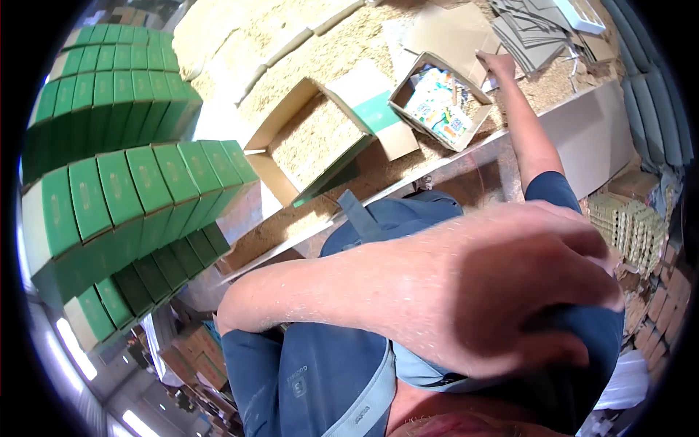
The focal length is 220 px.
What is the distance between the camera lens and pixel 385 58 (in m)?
0.498

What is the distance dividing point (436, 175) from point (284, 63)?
3.372 ft

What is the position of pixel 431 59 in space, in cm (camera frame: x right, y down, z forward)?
(18.3, -39.6, 44.3)

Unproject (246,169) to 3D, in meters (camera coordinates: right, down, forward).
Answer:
(-0.371, -0.153, 0.662)

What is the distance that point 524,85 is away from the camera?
0.450 metres

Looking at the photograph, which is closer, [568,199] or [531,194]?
[568,199]

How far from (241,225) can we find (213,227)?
14.8cm

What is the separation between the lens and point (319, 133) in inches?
21.12

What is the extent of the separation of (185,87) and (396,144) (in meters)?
0.855

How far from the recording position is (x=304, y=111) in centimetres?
52.6

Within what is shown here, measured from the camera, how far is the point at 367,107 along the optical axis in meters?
0.581

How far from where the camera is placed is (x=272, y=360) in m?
0.193

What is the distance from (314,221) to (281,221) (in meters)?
0.176

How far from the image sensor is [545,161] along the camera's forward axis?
10.17 inches

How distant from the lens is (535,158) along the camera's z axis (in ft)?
0.884

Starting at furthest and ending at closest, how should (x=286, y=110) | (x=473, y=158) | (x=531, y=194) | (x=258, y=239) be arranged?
(x=473, y=158)
(x=258, y=239)
(x=286, y=110)
(x=531, y=194)

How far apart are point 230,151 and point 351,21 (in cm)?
56.7

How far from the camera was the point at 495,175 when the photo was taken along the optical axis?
1217mm

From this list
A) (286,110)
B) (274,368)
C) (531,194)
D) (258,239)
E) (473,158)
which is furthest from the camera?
(473,158)

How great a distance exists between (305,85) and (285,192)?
0.879ft

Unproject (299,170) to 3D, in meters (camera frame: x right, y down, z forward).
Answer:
(-0.161, -0.121, 0.584)
